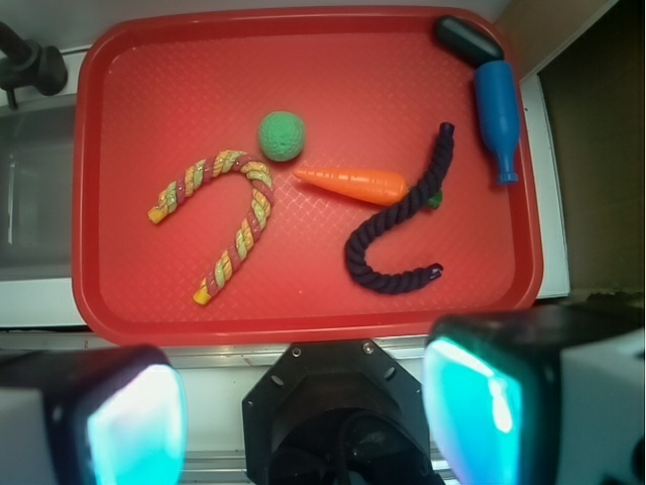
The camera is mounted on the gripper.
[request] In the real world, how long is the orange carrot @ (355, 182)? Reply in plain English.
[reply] Physically, the orange carrot @ (355, 182) is about 8.1 centimetres in length.
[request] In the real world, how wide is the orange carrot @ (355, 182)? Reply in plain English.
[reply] The orange carrot @ (355, 182) has a width of 2.3 centimetres.
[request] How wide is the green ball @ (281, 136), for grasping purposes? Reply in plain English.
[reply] Edge to edge, the green ball @ (281, 136) spans 3.9 centimetres.
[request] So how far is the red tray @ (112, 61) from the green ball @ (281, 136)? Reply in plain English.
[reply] The straight-line distance between the red tray @ (112, 61) and the green ball @ (281, 136) is 18.1 centimetres.
